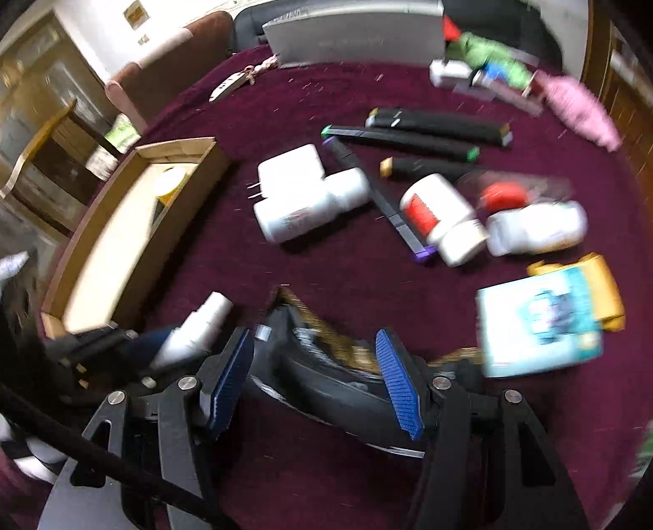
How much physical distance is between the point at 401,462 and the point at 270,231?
171 mm

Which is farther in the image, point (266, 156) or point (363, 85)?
point (363, 85)

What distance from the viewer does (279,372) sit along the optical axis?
12.2 centimetres

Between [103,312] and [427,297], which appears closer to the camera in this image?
[427,297]

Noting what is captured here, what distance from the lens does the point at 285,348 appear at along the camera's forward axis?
12.5 centimetres

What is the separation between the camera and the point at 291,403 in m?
0.119

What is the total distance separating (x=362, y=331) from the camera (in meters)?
0.154

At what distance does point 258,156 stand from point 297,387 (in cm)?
23.0

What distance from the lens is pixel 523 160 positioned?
0.590ft

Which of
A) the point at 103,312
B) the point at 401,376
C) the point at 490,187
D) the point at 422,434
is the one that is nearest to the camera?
the point at 422,434

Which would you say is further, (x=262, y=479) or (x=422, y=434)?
(x=262, y=479)

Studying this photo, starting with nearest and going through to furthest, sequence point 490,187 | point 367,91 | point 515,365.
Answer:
point 515,365, point 490,187, point 367,91

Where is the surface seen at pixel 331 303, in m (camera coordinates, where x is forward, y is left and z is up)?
(0.167, -0.004, -0.025)

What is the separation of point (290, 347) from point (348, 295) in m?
0.057

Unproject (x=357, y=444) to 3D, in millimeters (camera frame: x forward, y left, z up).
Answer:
(124, -19, -104)

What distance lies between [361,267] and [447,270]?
5.8 centimetres

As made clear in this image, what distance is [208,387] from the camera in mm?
72

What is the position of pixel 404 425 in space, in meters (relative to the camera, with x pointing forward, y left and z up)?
(0.071, -0.027, -0.053)

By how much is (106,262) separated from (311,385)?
31.2 centimetres

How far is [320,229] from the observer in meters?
0.193

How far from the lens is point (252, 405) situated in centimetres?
14.6

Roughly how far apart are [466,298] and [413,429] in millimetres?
108

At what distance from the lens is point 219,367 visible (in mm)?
83
